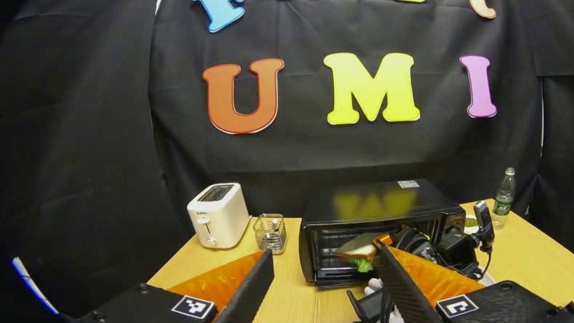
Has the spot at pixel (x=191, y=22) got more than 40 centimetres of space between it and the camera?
Yes.
